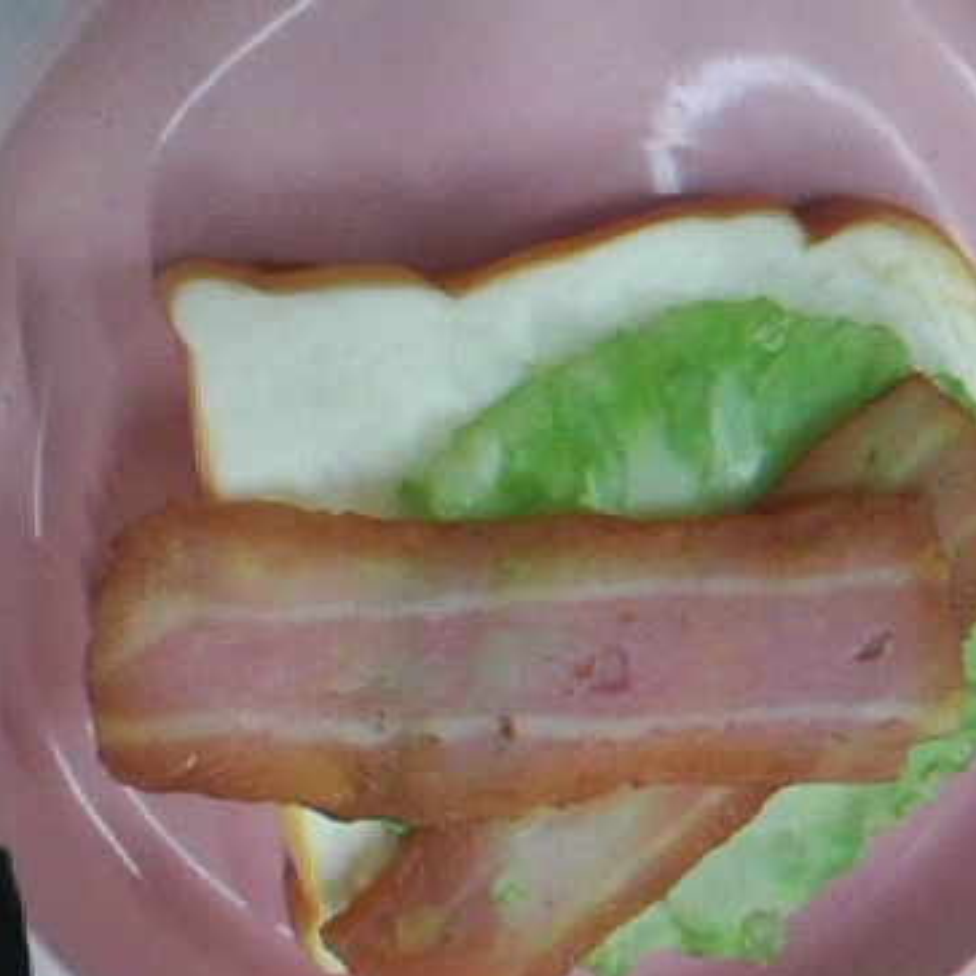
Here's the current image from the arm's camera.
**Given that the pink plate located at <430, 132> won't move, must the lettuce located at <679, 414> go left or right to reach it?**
Left

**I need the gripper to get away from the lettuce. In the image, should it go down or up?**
Down

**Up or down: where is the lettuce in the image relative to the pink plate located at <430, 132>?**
Down

